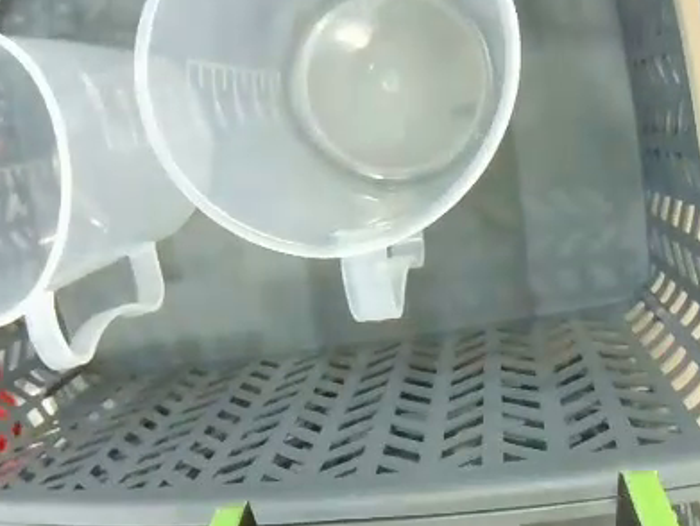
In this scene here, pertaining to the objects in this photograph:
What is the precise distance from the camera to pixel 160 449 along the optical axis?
8.43 inches

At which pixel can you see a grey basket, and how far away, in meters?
[695, 330], 0.193 meters

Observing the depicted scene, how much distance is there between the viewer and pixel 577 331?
0.785ft

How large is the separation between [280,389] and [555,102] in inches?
6.19

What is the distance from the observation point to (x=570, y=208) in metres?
0.252

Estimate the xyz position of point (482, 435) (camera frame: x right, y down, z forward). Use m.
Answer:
(0.038, 0.049, 0.180)

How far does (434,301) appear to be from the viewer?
272mm

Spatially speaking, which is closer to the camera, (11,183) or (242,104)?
(242,104)

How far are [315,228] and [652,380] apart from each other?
115mm

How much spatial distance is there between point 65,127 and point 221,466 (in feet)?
0.366

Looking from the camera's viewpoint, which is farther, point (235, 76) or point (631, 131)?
point (631, 131)

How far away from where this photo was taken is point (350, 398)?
227 mm

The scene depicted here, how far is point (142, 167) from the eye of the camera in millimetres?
218

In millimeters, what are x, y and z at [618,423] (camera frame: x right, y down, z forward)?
(75, 44, 168)

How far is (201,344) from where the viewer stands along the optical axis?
297 mm

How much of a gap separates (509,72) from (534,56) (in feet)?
0.385

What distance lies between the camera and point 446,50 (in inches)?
9.79

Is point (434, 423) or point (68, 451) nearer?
point (434, 423)
